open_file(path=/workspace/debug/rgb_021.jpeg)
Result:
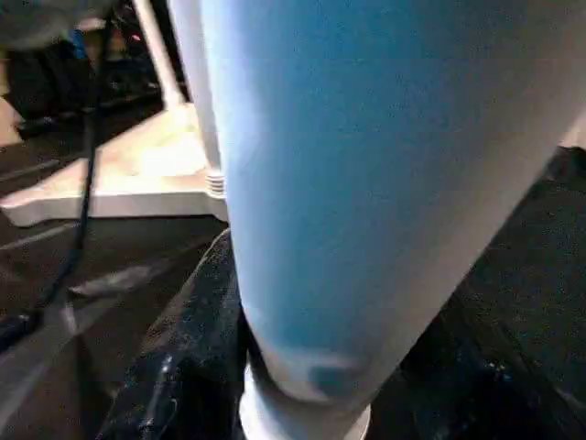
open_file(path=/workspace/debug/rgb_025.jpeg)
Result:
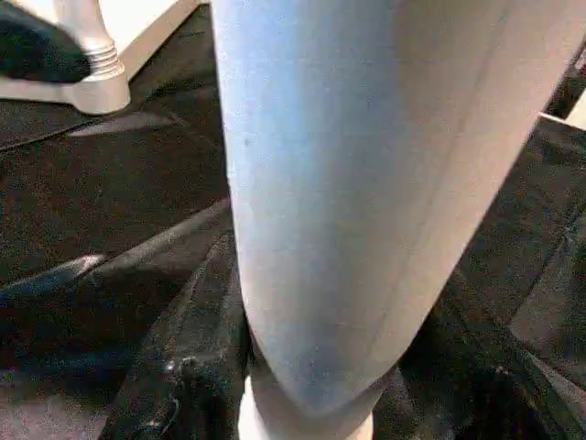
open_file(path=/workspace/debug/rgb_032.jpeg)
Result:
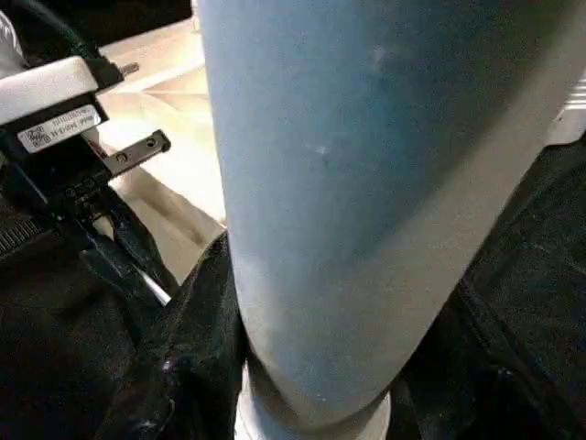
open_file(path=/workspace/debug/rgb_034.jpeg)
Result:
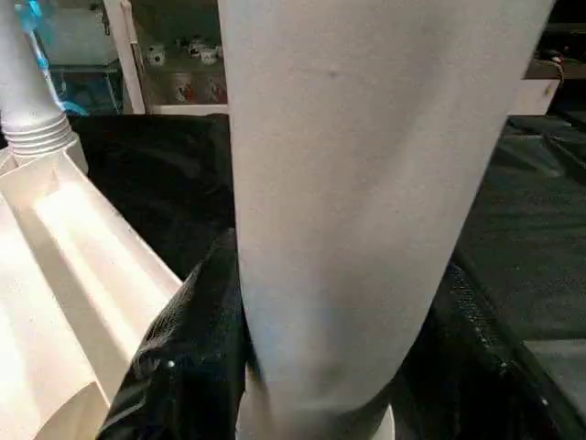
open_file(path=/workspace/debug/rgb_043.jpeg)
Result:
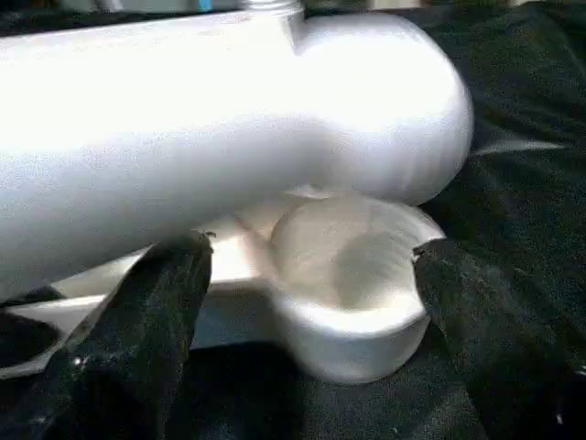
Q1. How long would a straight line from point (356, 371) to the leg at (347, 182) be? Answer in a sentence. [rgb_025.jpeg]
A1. The actual distance between point (356, 371) and the leg at (347, 182) is close to 4.6cm.

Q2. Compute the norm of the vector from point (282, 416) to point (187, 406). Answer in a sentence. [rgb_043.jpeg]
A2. The vector from point (282, 416) to point (187, 406) has a length of 4.7cm.

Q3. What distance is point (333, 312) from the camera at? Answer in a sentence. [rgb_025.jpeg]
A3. Seen from the camera, point (333, 312) lies at a depth of 6.0cm.

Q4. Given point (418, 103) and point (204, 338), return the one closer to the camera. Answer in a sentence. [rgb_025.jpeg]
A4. Comparing how far point (418, 103) and point (204, 338) are from the camera, the nearer is point (418, 103).

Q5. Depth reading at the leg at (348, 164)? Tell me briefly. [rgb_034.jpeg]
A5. The depth at the leg at (348, 164) is 4.8cm.

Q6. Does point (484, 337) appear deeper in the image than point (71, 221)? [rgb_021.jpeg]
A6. No.

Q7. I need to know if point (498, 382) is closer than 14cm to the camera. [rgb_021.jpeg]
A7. Yes.

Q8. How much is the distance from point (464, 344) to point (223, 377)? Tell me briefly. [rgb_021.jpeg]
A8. Point (464, 344) and point (223, 377) are 4.5cm apart.

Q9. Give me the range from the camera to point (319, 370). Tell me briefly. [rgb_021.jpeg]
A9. Point (319, 370) has a depth from the camera of 7.4cm.

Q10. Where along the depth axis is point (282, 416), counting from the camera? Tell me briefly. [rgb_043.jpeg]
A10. The z-distance from the camera to point (282, 416) is 17.0cm.

